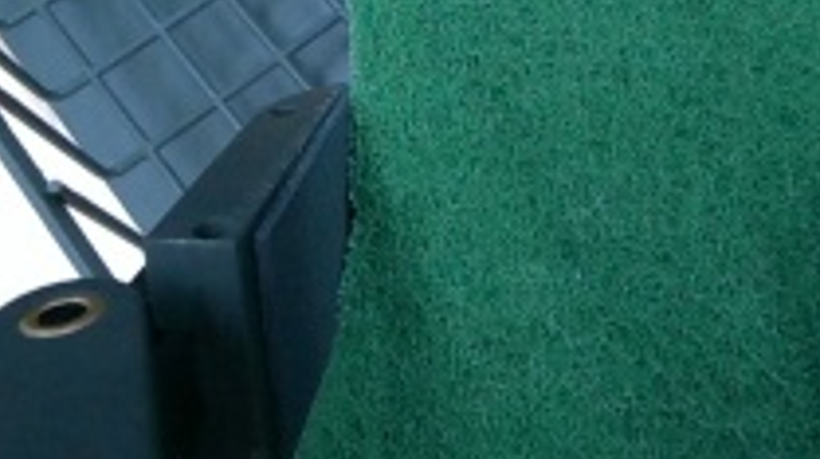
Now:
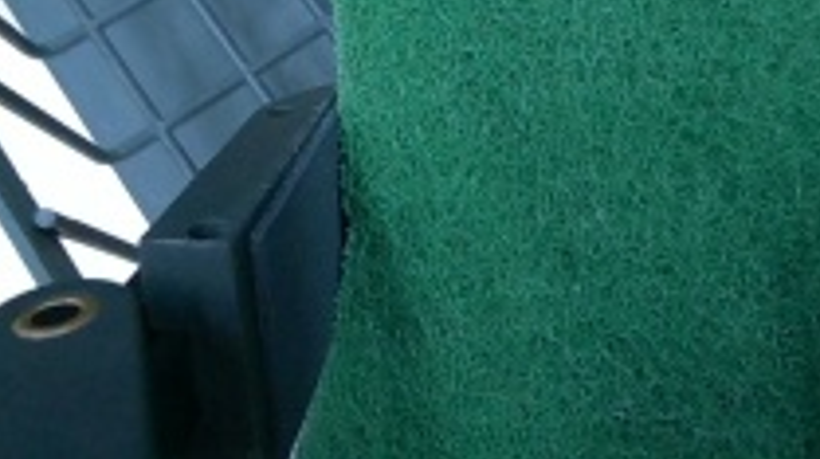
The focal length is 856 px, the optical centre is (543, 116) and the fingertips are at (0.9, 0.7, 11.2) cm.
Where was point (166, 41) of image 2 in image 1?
[152, 80]
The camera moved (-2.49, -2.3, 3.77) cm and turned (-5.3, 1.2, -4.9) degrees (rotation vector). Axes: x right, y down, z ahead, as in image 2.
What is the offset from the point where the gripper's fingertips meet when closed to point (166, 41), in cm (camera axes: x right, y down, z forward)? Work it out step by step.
Match in image 1: (152, 80)
Lens distortion: small
Corrected for the turn = (152, 80) rotated by (5.3, -1.2, 4.9) degrees = (134, -35)
Shift in y = -35 − 41 = -76 px
Pixels from centre = -35 − 116 = -151 px
Depth = (focal length × move down − pixels from centre × move ahead) ÷ shift = (856 × (-2.3) − (-151) × 3.77) ÷ (-76) = (-1968.8 − (-569.27)) ÷ (-76) = -1399.53 ÷ (-76) = 18.4 cm
Right of the camera = (x − centre x) × depth ÷ focal length = (166 − 543) × 18.4 ÷ 856 = -8.1 cm
Down from the camera = (y − centre y) × depth ÷ focal length = (41 − 116) × 18.4 ÷ 856 = -1.6 cm
Offset = (right, down, depth) − fingertips = (-8.1, -1.6, 18.4) − (0.9, 0.7, 11.2) = (-9.0, -2.3, 7.2) cm
Between the fingers? no
